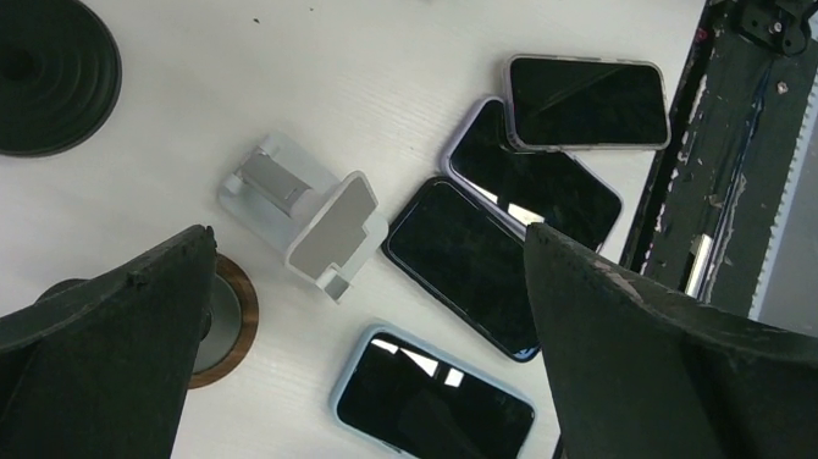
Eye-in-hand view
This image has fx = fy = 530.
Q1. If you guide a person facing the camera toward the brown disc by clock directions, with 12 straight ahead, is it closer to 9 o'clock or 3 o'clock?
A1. 3 o'clock

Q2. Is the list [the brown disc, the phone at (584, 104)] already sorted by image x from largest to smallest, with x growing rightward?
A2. No

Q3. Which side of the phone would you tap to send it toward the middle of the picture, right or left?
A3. Right

